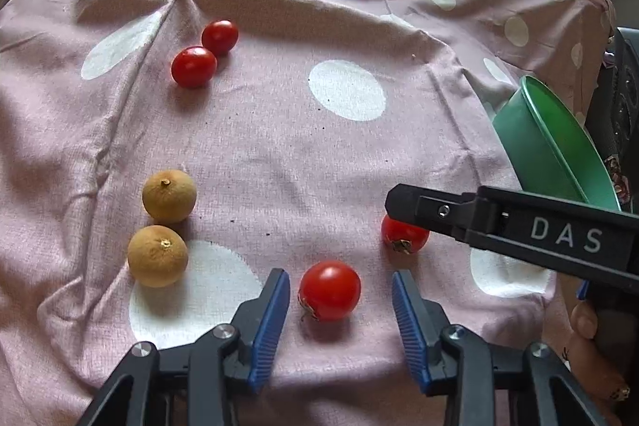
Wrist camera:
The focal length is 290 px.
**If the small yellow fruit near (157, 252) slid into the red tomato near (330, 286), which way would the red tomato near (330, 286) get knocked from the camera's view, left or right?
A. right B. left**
A.

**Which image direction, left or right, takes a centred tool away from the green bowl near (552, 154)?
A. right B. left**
B.

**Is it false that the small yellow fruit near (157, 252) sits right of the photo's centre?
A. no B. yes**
B.

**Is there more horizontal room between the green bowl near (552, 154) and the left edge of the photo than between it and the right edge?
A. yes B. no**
A.

